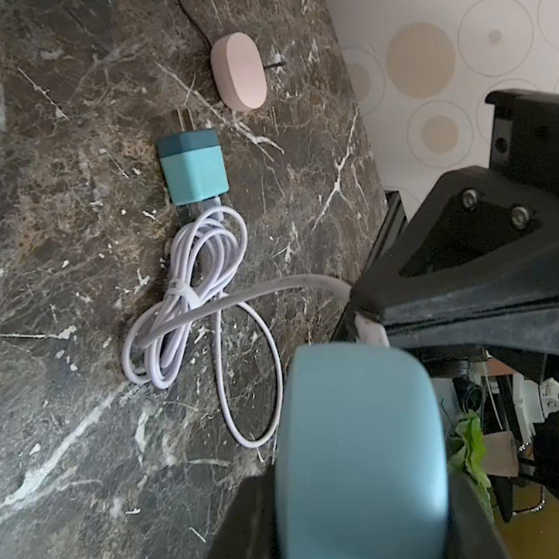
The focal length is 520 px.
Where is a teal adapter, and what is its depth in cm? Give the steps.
Location: (192, 161)
Edges: (164, 174), (223, 157)
Apparent size = √((223 − 164)² + (174 − 157)²) = 61 px
Real size ≈ 4.1 cm
Distance from the camera = focal length × real size / apparent size = 520 × 4.1 / 61 = 35.0 cm
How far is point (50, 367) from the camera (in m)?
0.259
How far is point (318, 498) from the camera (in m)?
0.073
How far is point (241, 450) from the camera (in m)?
0.385
